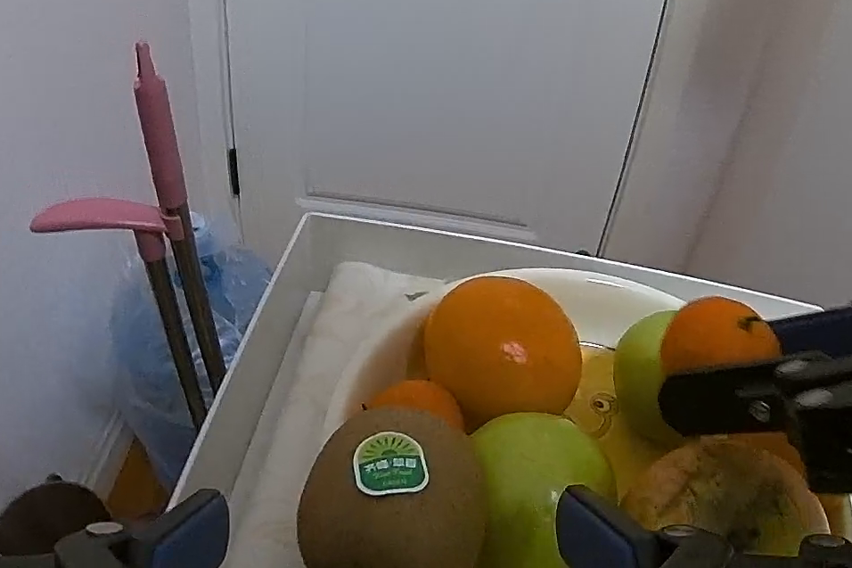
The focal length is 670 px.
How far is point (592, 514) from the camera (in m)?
0.123
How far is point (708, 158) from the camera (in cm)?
111.7
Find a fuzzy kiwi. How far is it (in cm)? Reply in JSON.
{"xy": [393, 517], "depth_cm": 15.6}
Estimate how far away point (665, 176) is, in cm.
116.6
